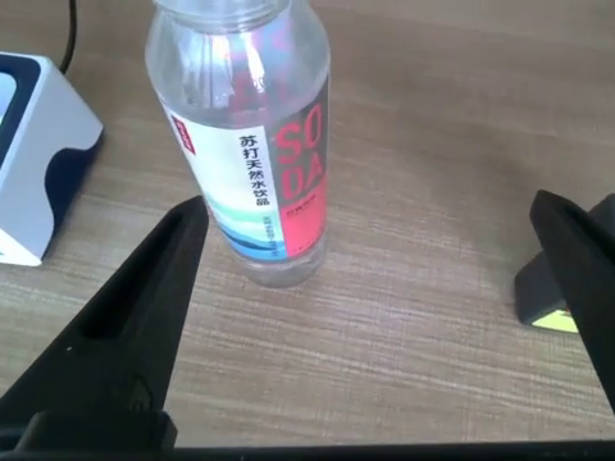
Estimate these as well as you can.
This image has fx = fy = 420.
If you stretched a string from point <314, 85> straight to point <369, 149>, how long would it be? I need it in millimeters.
I get 181mm.
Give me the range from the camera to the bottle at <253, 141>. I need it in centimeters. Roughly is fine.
The depth is 12cm.
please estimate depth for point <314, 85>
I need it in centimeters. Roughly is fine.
Approximately 12cm.
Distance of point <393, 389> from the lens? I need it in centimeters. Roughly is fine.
I'd estimate 22cm.
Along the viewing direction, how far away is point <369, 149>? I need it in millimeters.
Close to 296mm.
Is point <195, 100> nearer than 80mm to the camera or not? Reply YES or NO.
NO
